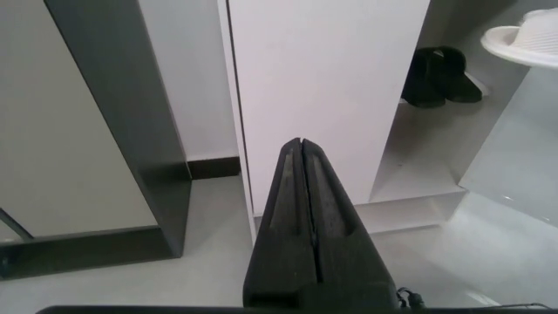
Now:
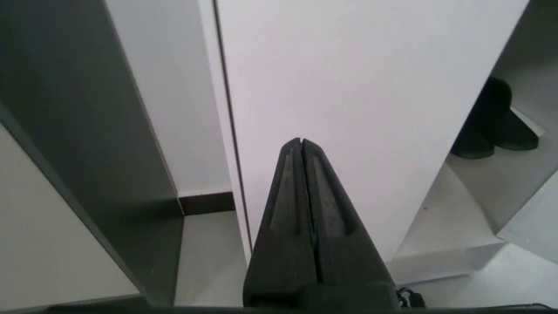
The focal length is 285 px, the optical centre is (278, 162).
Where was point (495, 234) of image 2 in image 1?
[457, 183]
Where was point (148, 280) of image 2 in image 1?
[164, 217]
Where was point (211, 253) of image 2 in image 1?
[215, 209]
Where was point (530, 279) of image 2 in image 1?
[492, 229]
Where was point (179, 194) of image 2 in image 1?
[187, 159]
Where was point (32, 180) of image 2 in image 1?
[86, 109]
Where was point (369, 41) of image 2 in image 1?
out of view
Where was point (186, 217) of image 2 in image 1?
[193, 181]
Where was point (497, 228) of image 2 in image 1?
[458, 178]
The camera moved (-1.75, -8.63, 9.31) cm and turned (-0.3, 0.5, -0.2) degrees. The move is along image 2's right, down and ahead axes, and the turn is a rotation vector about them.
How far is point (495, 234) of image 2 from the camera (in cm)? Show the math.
Match in image 1: (457, 183)
Lens distortion: small
Corrected for the turn = (457, 183) rotated by (0.3, -0.5, 0.2) degrees = (453, 182)
Shift in y = 182 - 234 = -52 px
Pixels from centre = 182 - 162 = 20 px
Depth = (focal length * move down - pixels from centre * move ahead) / shift = (285 * (-8.63) - 20 * 9.31) / (-52) = (-2459.55 - 186.2) / (-52) = -2645.75 / (-52) = 50.9 cm
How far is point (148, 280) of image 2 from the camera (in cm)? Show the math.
Match in image 1: (164, 217)
Lens distortion: small
Corrected for the turn = (164, 217) rotated by (0.3, -0.5, 0.2) degrees = (161, 215)
Shift in y = 215 - 280 = -65 px
Pixels from centre = 215 - 162 = 53 px
Depth = (focal length * move down - pixels from centre * move ahead) / shift = (285 * (-8.63) - 53 * 9.31) / (-65) = (-2459.55 - 493.43) / (-65) = -2952.98 / (-65) = 45.4 cm
